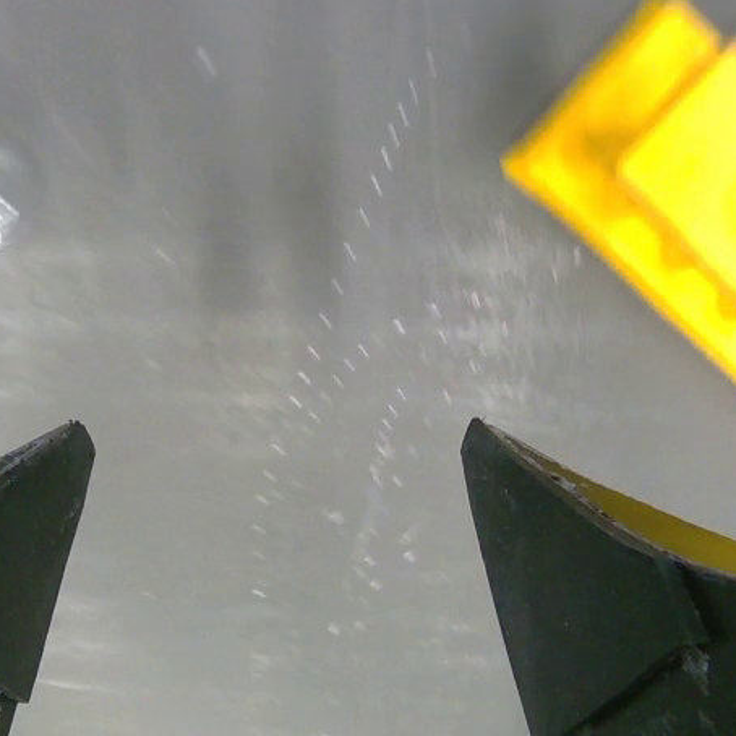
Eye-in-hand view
Q: The yellow holed tube rack at (671,156) right of the gripper? (yes/no)
A: yes
Q: I want to know how far the yellow holed tube rack at (671,156) is from the camera. In centimeters, please.
A: ~15.8 cm
